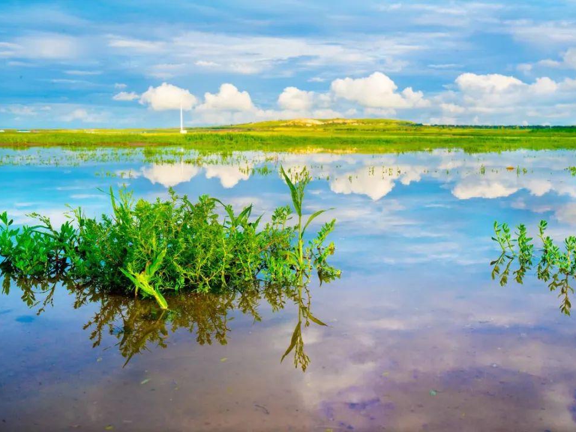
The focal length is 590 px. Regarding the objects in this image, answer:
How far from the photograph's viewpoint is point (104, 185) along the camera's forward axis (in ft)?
66.8

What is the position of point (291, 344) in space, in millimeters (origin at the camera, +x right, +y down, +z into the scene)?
(36, 1399, 6372)

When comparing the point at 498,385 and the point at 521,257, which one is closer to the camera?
the point at 498,385

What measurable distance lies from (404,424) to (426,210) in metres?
10.8

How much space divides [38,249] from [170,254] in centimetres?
232

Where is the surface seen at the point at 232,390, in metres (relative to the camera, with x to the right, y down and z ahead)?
(-0.50, 1.57, 5.29)

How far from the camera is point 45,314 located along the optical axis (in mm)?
7406

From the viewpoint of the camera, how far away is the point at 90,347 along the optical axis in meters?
6.33

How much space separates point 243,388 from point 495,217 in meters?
10.3

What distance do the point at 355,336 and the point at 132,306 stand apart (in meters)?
2.97

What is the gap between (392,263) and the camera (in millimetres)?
9470

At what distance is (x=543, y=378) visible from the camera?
17.9 ft

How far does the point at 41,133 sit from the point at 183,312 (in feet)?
261

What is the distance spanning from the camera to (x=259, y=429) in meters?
4.67

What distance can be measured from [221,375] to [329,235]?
6.28 metres

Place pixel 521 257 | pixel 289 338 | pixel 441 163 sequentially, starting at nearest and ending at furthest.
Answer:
pixel 289 338 → pixel 521 257 → pixel 441 163

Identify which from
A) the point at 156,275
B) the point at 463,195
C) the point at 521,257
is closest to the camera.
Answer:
the point at 156,275

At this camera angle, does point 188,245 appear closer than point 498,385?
No

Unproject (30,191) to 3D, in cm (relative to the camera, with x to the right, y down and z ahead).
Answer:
(-829, -80, 1911)

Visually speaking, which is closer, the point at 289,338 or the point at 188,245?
the point at 289,338

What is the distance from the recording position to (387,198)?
56.7ft

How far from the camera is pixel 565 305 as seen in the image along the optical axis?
7.57 metres

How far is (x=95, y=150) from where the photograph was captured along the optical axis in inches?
1615
